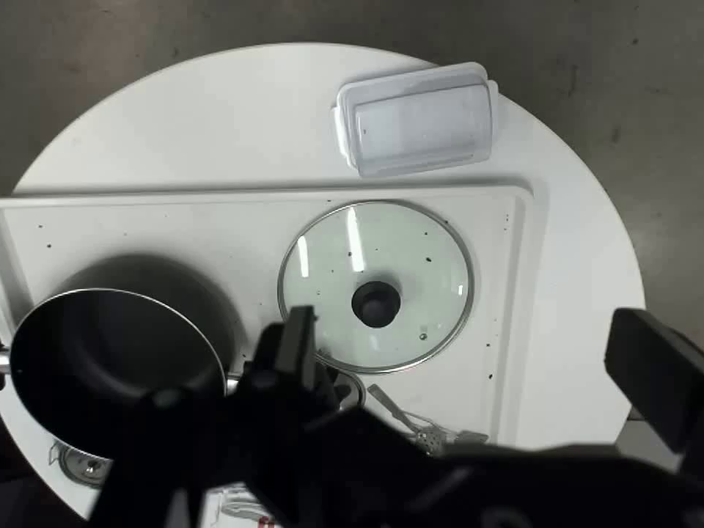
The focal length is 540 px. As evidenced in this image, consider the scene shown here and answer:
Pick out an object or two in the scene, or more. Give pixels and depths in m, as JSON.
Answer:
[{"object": "lid", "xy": [378, 292], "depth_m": 0.638}]

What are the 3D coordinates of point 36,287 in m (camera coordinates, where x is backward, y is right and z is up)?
(-0.688, -0.400, -0.029)

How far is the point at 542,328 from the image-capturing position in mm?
705

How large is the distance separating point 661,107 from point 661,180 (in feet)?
0.617

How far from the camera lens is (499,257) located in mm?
662

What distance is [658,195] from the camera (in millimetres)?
1393

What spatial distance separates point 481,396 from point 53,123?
1.199m

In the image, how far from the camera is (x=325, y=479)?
3.66 inches

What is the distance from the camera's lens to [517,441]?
78.6 centimetres

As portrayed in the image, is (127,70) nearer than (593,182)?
No

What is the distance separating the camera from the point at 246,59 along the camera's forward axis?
571mm

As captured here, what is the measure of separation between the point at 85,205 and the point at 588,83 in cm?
114.5

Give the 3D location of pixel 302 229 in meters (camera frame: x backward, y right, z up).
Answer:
(-0.652, -0.060, 0.042)

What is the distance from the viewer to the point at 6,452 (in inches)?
55.40

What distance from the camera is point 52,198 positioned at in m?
0.618

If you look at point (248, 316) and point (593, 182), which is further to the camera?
point (248, 316)

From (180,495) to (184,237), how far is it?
60.3cm
